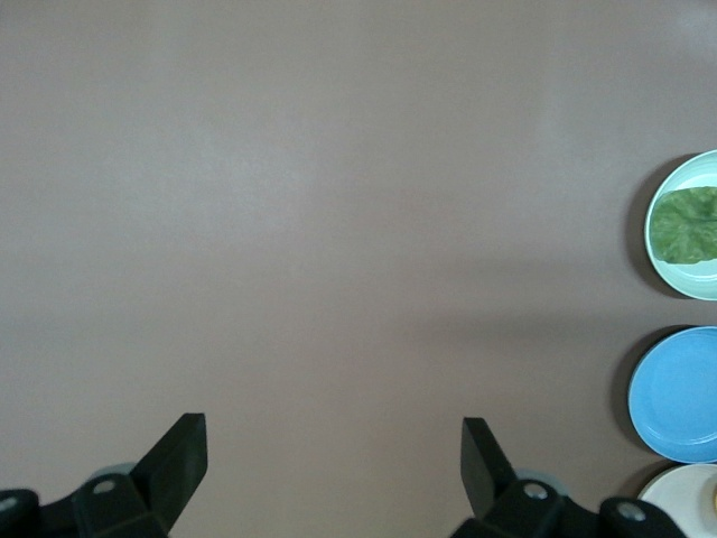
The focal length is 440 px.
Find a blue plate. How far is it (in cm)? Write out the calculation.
Position in the image: (677, 392)
Endpoints: (672, 335), (672, 458)
Span in pixels = 458 - 335 = 123 px
True span ≈ 17.6 cm
Distance from the camera = focal length × true span / span in pixels = 440 × 17.6 / 123 = 63.0 cm
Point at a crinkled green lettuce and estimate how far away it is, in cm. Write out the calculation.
Position in the image: (686, 224)
Endpoints: (683, 189), (683, 263)
Span in pixels = 263 - 189 = 74 px
True span ≈ 10.0 cm
Distance from the camera = focal length × true span / span in pixels = 440 × 10.0 / 74 = 59.5 cm
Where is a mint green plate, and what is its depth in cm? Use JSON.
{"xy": [694, 283], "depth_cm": 59.0}
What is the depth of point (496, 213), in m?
0.590
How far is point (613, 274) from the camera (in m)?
0.598
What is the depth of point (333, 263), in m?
0.603
